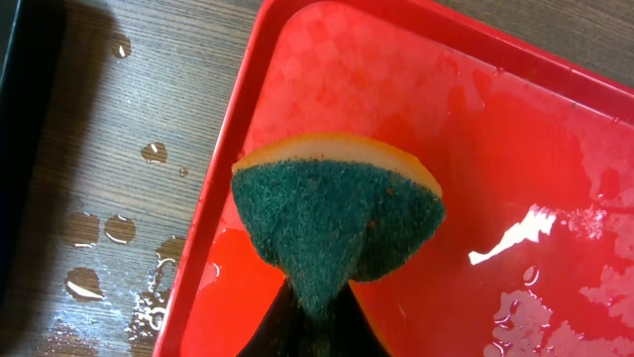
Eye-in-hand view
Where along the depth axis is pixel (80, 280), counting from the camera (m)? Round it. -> 0.20 meters or so.
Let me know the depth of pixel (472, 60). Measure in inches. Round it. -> I'd say 8 inches.
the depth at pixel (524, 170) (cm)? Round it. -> Looks like 22 centimeters.
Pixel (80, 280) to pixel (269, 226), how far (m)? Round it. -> That's roughly 0.19 meters.
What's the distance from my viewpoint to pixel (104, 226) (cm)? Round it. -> Roughly 20 centimeters.
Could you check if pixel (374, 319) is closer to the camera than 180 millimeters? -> Nope
